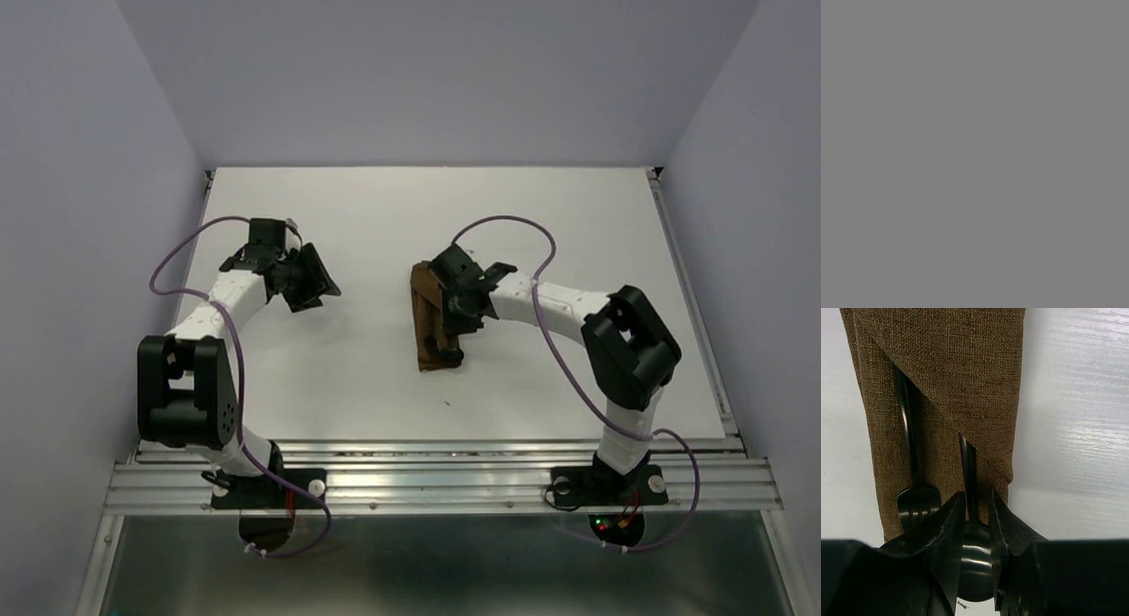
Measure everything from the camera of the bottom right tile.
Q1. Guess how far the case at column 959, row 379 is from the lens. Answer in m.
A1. ~0.117 m

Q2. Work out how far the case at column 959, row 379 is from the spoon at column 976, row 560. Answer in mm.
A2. ~109 mm

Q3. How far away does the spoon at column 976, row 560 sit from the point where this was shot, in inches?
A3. ~6.3 in

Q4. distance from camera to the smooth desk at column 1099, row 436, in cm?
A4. ~14.4 cm

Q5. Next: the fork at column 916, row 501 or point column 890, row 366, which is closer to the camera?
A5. point column 890, row 366

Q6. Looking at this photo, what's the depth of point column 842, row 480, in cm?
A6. ~19.1 cm

